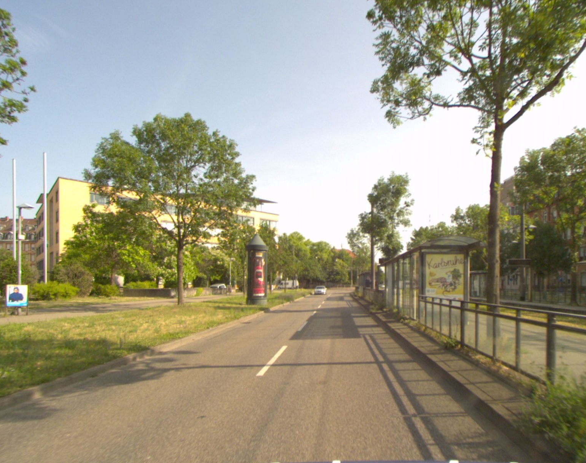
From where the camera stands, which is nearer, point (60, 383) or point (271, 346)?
point (60, 383)

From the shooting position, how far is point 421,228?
5387cm

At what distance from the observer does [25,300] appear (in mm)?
15500

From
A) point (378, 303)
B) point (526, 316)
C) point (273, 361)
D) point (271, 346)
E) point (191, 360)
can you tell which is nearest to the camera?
point (273, 361)

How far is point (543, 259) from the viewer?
1531 inches

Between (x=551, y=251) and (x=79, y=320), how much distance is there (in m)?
46.1

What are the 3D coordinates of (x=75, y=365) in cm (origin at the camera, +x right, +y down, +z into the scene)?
(-428, 270, 721)

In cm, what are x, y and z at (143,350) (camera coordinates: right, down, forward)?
(-359, 293, 870)

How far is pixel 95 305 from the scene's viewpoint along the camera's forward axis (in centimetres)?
2267

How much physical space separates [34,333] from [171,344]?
13.8ft

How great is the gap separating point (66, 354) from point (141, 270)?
28884 mm

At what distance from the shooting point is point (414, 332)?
9.41 m

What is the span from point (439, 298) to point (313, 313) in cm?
1105

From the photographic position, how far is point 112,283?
33.5 meters

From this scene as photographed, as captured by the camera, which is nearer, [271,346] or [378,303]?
[271,346]

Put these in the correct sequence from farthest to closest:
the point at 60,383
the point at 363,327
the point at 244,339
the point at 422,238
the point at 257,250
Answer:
the point at 422,238, the point at 257,250, the point at 363,327, the point at 244,339, the point at 60,383

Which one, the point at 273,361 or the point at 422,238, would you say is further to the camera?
the point at 422,238

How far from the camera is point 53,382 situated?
19.7ft

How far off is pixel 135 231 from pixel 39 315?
563cm

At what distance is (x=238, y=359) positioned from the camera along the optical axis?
7.93 metres

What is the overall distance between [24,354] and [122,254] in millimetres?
24719

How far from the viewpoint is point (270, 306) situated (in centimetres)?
2338

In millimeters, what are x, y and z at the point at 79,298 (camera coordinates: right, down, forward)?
(-16402, 5440, 29099)
